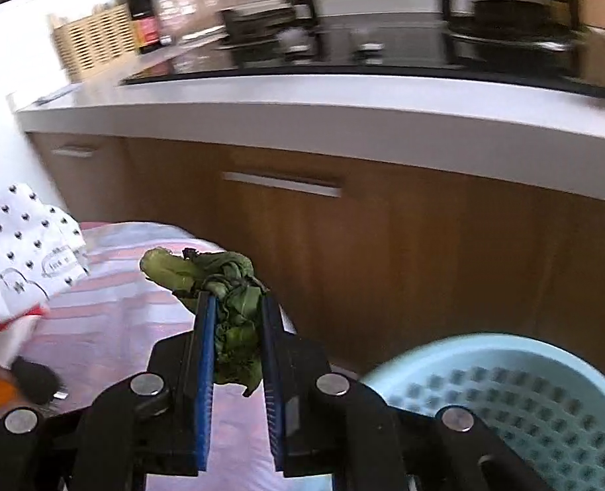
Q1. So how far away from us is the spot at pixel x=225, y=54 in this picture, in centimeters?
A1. From where the picture was taken, the spot at pixel x=225, y=54 is about 57.9 cm away.

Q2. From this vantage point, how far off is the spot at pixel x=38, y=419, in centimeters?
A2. From the lens, the spot at pixel x=38, y=419 is about 6.1 cm away.

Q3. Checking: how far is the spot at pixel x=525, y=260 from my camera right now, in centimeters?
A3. In this image, the depth of the spot at pixel x=525, y=260 is roughly 34.0 cm.

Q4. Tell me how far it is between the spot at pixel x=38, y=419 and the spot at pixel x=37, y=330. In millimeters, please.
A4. The distance separating the spot at pixel x=38, y=419 and the spot at pixel x=37, y=330 is roughly 329 mm.

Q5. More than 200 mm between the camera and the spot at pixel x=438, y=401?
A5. Yes

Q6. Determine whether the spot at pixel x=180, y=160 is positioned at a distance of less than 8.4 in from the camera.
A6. No

